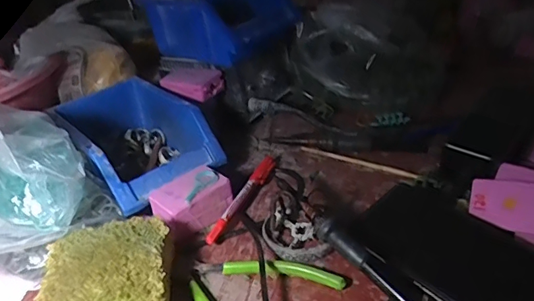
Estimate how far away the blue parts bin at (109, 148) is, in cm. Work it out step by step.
Edges: (94, 165), (197, 107)
True span parallel to the image plane ≈ 13.2 cm
Apparent span = √((197 − 94)² + (165 − 107)²) = 118 px
Focal length ≈ 480 px
Distance from the camera = focal length × true span / apparent span = 480 × 13.2 / 118 = 53.7 cm
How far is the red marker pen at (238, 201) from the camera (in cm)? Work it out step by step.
Edges: (273, 157), (208, 245)
True span parallel to the image plane ≈ 11.0 cm
Apparent span = √((273 − 208)² + (245 − 157)²) = 109 px
Distance from the camera = focal length × true span / apparent span = 480 × 11.0 / 109 = 48.4 cm
